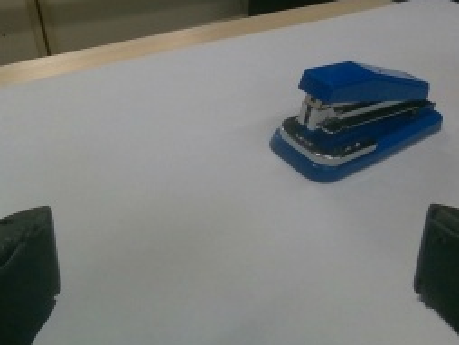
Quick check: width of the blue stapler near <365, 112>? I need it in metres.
0.072 m.
